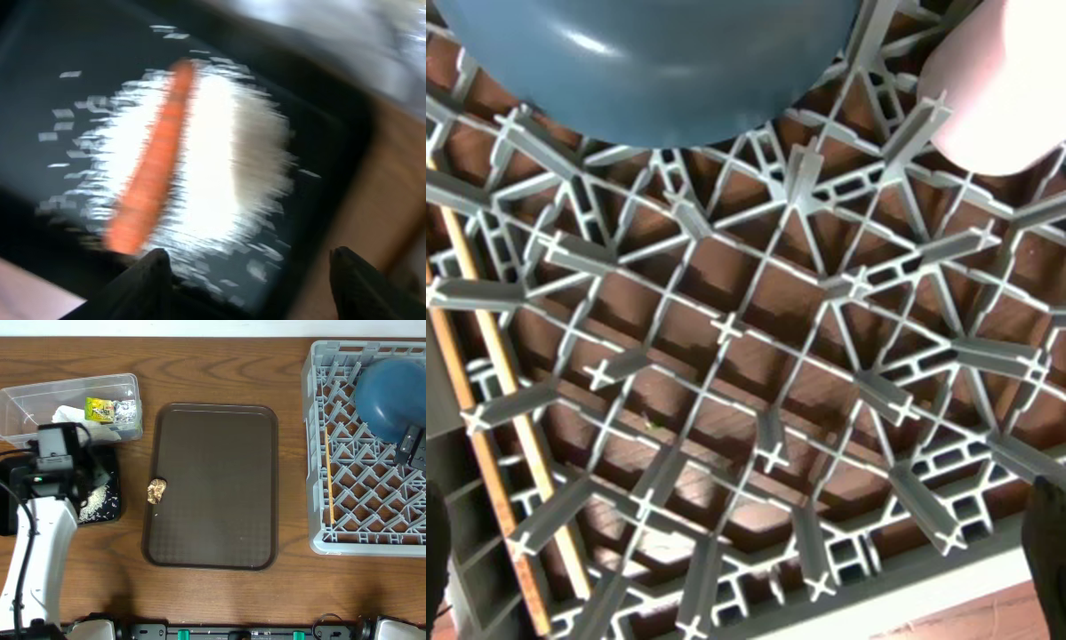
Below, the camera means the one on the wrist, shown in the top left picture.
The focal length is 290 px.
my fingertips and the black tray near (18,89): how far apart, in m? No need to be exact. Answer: Measured at the fingertips, my distance to the black tray near (18,89) is 0.21 m.
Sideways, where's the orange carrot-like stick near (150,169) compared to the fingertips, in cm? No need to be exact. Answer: Lining my fingers up with the orange carrot-like stick near (150,169) takes a sideways move of 6 cm to the left.
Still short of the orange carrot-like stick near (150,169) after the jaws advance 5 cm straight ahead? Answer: Yep
